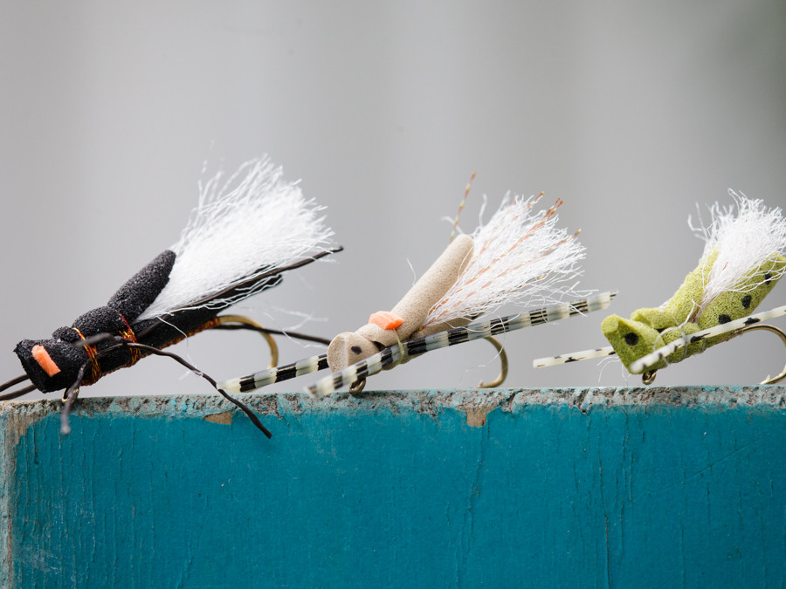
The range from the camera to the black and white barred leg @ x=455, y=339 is 98 millimetres.
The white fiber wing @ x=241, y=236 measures 13 millimetres across.
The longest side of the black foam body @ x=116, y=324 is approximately 28 millimetres.
